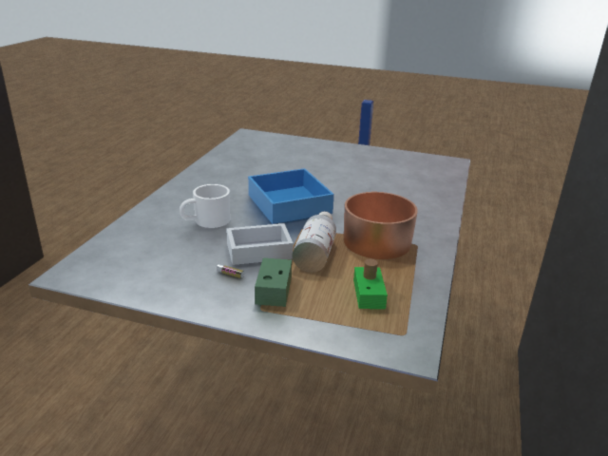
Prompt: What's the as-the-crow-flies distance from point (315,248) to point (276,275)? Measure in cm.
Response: 9.5

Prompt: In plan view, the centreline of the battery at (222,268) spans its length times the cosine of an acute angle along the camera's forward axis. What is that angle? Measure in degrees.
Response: 67

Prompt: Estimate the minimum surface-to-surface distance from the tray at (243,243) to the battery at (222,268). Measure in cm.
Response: 2.1

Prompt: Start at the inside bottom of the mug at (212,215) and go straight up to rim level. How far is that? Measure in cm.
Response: 6.2

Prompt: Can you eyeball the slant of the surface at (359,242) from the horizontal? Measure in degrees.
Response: 87

